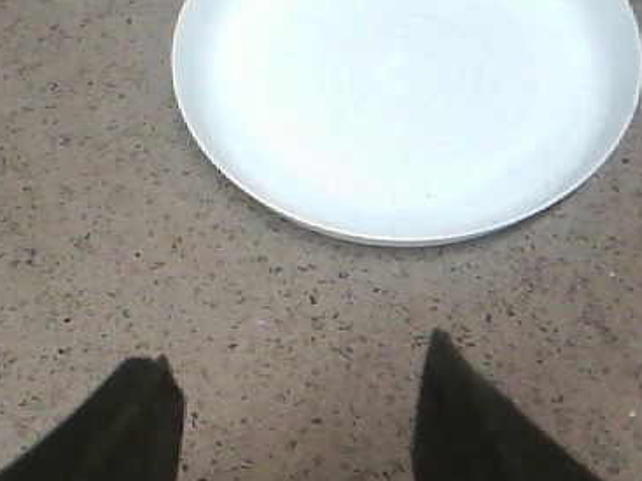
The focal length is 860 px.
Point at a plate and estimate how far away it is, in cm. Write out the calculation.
Location: (408, 62)
Opposite edges: (172, 64), (641, 64)
Size in pixels = 641 − 172 = 469 px
Real size ≈ 18.2 cm
Distance = focal length × real size ÷ size in pixels = 860 × 18.2 ÷ 469 = 33.4 cm
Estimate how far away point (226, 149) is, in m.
0.329
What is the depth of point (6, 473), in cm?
8.6
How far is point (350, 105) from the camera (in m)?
0.346
